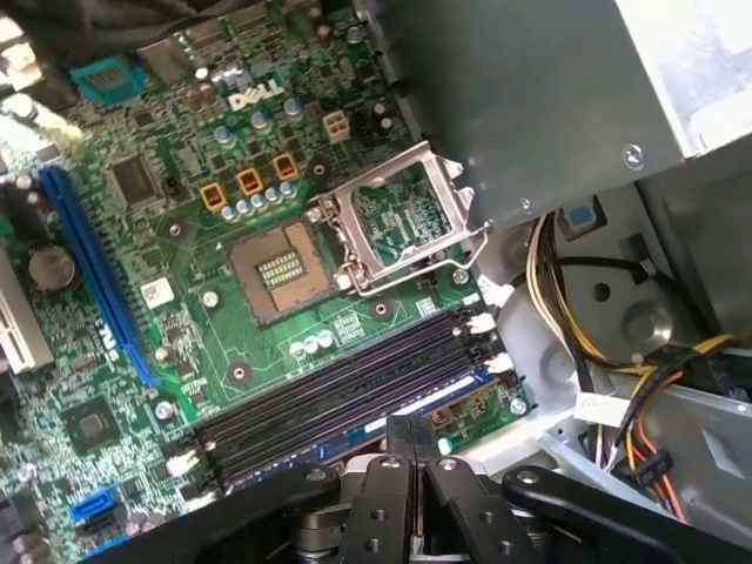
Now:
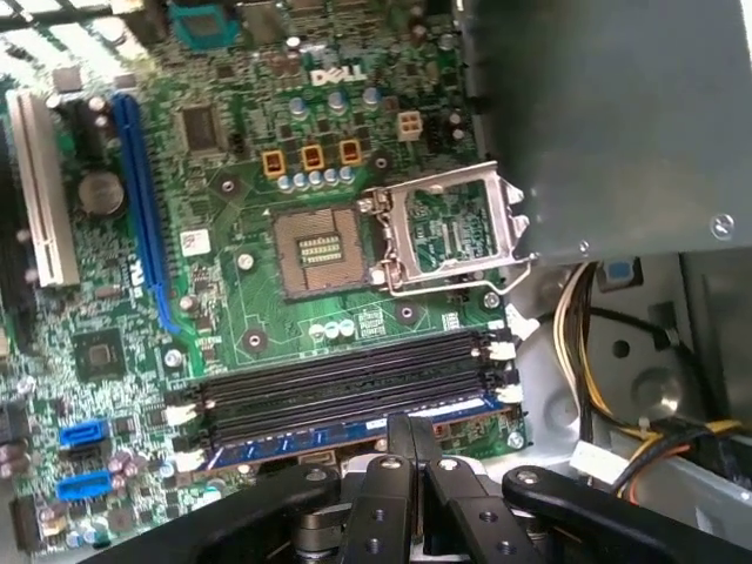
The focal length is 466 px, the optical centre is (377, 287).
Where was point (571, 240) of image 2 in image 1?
[515, 201]
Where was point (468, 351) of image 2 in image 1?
[450, 332]
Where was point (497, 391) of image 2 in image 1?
[486, 364]
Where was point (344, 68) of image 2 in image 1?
[260, 86]
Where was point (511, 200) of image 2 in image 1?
[452, 175]
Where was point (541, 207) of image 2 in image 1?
[482, 175]
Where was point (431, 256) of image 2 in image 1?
[391, 248]
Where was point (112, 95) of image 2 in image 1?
[38, 170]
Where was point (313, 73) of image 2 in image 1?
[230, 98]
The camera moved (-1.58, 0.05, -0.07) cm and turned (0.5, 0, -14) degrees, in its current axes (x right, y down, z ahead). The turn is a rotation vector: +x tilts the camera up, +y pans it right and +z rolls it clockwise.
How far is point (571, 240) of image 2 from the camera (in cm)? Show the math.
In image 1: (515, 201)
Lens distortion: small
With the camera's turn undone = (515, 201) rotated by (-0.5, 0, 14) degrees = (531, 241)
Disparity in x = 531 - 571 = -40 px
Pixels from centre = 531 - 377 = 154 px
Depth = (focal length * move right - pixels from centre * move ahead) / disparity = (466 * (-1.58) - 154 * (-0.07)) / (-40) = (-736.28 - (-10.78)) / (-40) = -725.5 / (-40) = 18.1 cm
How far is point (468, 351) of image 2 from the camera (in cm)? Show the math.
In image 1: (450, 332)
Lens distortion: small
With the camera's turn undone = (450, 332) rotated by (-0.5, 0, 14) degrees = (437, 352)
Disparity in x = 437 - 468 = -31 px
Pixels from centre = 437 - 377 = 60 px
Depth = (focal length * move right - pixels from centre * move ahead) / disparity = (466 * (-1.58) - 60 * (-0.07)) / (-31) = (-736.28 - (-4.2)) / (-31) = -732.08 / (-31) = 23.6 cm
